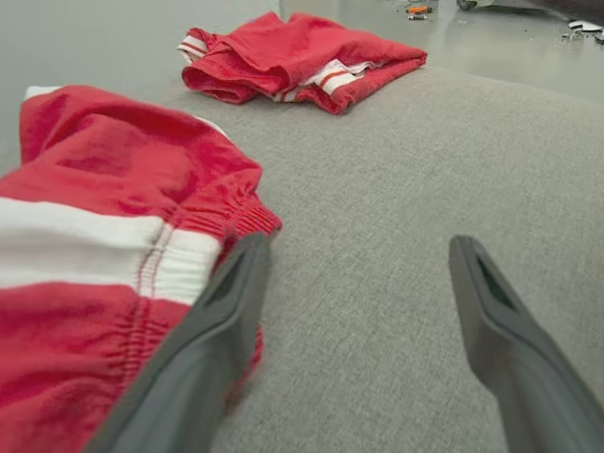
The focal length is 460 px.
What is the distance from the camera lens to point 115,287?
0.11 metres

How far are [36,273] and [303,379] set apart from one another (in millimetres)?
98

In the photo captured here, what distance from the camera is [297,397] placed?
166mm

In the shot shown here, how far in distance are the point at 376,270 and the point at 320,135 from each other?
0.15 meters

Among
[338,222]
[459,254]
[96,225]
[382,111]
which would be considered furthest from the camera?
[382,111]

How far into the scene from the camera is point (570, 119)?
37.8 cm

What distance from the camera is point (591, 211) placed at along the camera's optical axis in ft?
0.89

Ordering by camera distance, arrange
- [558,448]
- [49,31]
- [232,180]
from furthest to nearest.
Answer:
[49,31], [232,180], [558,448]

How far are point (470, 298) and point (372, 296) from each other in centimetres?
11.8

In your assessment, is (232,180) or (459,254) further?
(232,180)

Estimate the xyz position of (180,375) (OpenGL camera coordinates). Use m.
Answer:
(-0.019, -0.023, -0.072)

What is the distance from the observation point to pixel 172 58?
0.84 meters

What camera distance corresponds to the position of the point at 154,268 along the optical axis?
4.71 inches

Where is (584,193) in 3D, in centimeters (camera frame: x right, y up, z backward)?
(18.9, 2.2, -28.5)

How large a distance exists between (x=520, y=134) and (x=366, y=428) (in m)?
0.28

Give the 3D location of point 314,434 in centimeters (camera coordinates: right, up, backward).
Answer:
(0.5, -7.1, -15.5)

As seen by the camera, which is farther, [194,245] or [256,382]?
[256,382]

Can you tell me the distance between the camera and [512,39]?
1.85 meters

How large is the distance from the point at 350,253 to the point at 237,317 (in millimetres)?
147

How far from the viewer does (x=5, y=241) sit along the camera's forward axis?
0.12 metres

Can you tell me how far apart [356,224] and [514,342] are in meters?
0.17

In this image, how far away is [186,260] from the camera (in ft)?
0.40

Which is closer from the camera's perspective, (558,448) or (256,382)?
(558,448)
